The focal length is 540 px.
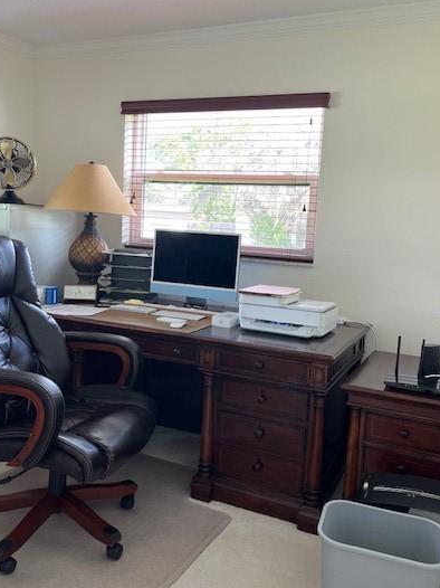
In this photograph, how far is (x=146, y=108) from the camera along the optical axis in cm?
325

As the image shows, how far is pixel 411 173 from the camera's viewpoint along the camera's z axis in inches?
106

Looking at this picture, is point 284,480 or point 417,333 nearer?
point 284,480

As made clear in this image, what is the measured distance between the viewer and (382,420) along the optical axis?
2.11 meters

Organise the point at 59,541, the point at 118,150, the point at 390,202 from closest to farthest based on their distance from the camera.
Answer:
the point at 59,541 → the point at 390,202 → the point at 118,150

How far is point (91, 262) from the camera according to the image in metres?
3.04

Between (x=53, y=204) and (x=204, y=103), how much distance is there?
1.03 meters

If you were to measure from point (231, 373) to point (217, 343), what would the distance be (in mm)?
143

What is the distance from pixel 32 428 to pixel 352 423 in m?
1.19

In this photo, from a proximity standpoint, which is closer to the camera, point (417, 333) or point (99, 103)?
point (417, 333)

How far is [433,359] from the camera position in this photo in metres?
2.16

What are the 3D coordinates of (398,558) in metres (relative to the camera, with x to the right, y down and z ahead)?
(0.49, 0.72, 1.51)

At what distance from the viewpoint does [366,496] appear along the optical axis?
71.8 inches

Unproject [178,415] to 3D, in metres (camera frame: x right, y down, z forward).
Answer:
(-0.24, 0.70, 3.16)

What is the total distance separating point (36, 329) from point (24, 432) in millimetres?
573

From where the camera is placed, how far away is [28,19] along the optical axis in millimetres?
3056

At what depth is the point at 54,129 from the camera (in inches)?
143

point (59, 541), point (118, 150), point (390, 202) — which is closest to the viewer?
point (59, 541)

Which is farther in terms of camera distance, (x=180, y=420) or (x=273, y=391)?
(x=180, y=420)

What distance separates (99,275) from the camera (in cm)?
313

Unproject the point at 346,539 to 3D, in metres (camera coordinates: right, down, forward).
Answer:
(0.41, 0.80, 1.81)

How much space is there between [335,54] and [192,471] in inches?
87.6

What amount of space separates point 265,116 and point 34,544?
2328 millimetres
